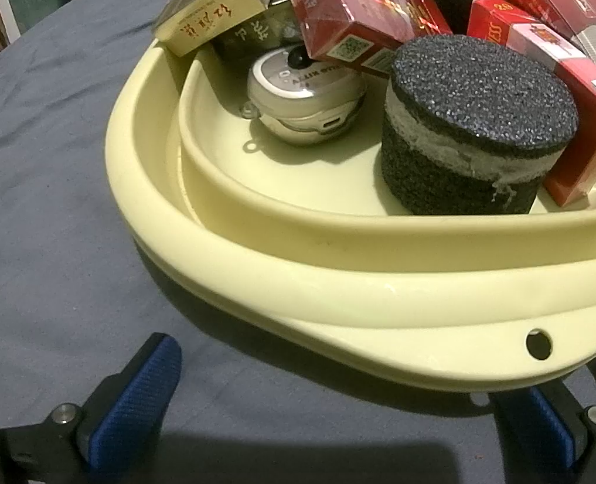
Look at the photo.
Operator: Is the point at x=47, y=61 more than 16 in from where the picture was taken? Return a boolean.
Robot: False
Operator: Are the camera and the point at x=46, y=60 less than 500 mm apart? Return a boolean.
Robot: True
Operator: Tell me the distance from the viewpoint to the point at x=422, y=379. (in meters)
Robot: 0.063 m.
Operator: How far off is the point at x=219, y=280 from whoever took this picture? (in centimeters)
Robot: 7.6 cm.
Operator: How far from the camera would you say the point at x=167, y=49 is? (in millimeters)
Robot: 138 mm.
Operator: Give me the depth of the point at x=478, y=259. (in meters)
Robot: 0.081 m.
